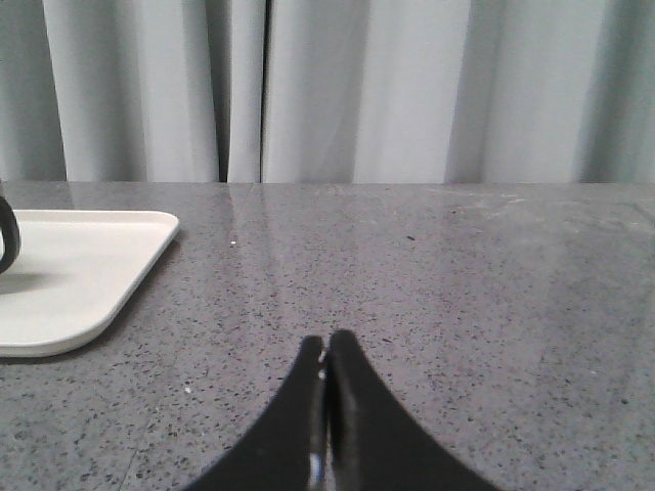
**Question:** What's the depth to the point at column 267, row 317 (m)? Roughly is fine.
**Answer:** roughly 0.33 metres

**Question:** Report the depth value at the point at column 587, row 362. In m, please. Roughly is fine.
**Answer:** roughly 0.29 metres

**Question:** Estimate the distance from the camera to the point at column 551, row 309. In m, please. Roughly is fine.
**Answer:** roughly 0.34 metres

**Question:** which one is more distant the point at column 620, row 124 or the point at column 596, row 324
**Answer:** the point at column 620, row 124

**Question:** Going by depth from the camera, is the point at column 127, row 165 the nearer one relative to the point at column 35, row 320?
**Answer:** no

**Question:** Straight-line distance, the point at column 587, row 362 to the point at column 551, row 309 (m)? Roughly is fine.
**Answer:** roughly 0.06 metres

